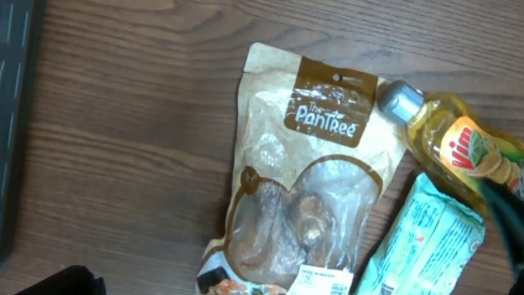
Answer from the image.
If the photo is trimmed a little at a time from the bottom, which of the bottle at (468, 153) or the teal packet at (432, 241) gets cut off first?
the teal packet
Sliding the teal packet at (432, 241) straight sideways out of the frame, which way is the longer trip, left or right?
left
If you walked around to the far side and faced the camera, would the bottle at (468, 153) be on your left or right relative to the brown snack pouch?
left
Would you advise leaving a bigger empty area for the teal packet at (432, 241) than for the grey cap at (399, 97) on a desk?
yes
From the camera's perspective, is 'to the right of the bottle at (468, 153)' a wrong description of where the brown snack pouch is?
yes
Suppose a toy car drives from the grey cap at (399, 97) straight to the photo's right side. Does it have to cross the middle of the photo?
no
